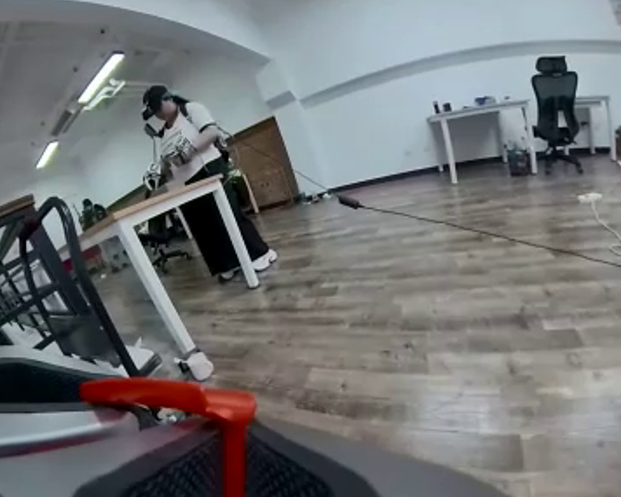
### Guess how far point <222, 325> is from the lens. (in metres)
1.35 metres

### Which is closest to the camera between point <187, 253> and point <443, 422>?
point <443, 422>

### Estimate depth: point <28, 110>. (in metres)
2.70 metres

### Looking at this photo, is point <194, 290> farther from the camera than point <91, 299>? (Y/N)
Y

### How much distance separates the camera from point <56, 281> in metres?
0.78 metres

